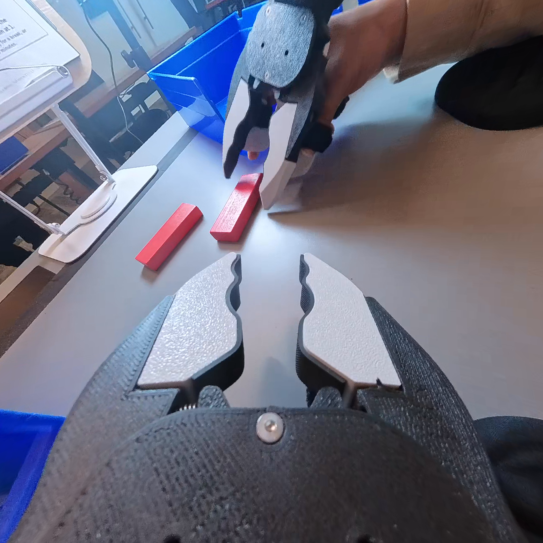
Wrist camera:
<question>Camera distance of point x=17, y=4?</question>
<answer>about 29.0 cm</answer>
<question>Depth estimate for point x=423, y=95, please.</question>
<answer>about 25.7 cm</answer>
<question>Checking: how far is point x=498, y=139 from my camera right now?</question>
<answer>about 18.8 cm</answer>
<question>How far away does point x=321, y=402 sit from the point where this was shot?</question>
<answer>about 5.8 cm</answer>
